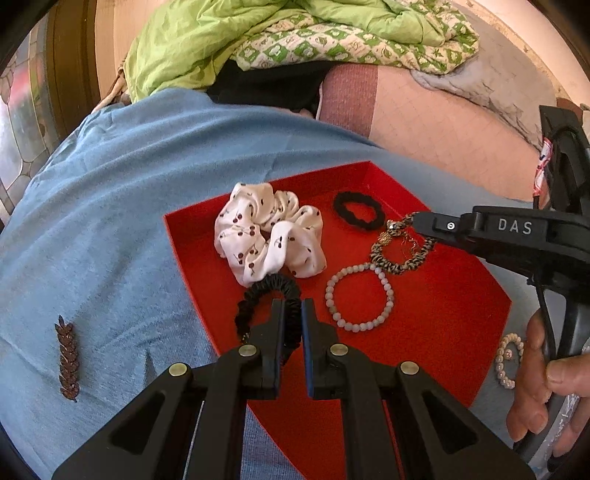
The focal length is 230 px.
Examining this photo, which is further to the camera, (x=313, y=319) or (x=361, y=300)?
(x=361, y=300)

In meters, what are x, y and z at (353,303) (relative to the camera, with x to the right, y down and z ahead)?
(0.046, 0.043, 0.166)

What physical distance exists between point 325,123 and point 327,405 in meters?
0.406

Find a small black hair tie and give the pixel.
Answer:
[358, 211]

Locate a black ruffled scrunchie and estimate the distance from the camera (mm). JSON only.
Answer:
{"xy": [266, 295], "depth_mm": 152}

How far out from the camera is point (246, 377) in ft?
0.226

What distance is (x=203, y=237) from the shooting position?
179 millimetres

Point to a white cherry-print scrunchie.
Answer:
(266, 233)

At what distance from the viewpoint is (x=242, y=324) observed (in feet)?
0.448

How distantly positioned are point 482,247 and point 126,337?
269mm

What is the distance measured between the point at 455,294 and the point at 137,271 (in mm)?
294

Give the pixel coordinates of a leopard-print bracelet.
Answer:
(402, 251)

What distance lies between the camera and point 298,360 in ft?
0.437

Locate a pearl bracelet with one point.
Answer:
(508, 355)

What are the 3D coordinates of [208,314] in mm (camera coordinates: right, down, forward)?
(-57, 46, 141)

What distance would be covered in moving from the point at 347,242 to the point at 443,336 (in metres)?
0.125

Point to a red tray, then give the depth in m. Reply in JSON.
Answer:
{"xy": [443, 314], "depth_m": 0.168}

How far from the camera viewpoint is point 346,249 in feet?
0.653

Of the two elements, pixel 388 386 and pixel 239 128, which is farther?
pixel 239 128

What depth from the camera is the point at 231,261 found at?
0.148m

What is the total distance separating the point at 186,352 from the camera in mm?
125

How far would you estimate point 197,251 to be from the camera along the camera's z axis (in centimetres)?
17.1

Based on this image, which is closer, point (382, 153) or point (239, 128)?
point (239, 128)
